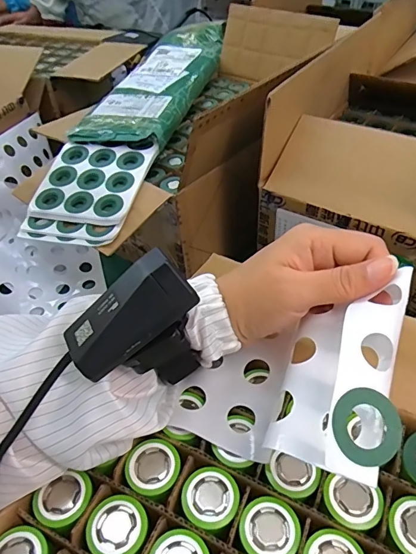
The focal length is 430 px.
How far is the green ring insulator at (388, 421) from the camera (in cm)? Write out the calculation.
Edges: (366, 387), (366, 467)
Real size ≈ 3.4 cm
Apparent size = 467 − 387 = 80 px
Depth = focal length × real size ÷ apparent size = 430 × 3.4 ÷ 80 = 18.3 cm
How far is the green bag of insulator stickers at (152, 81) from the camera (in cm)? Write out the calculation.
Edges: (220, 21), (100, 143)
Real size ≈ 24.5 cm
Apparent size = √((220 − 100)² + (143 − 21)²) = 171 px
Depth = focal length × real size ÷ apparent size = 430 × 24.5 ÷ 171 = 61.6 cm
